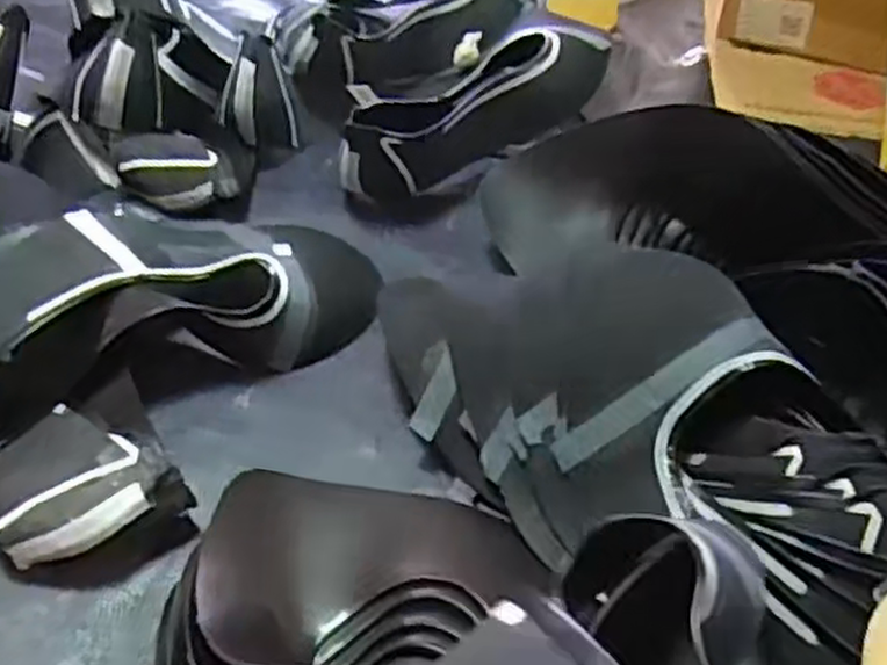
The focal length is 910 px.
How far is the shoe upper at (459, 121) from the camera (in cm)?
64.2
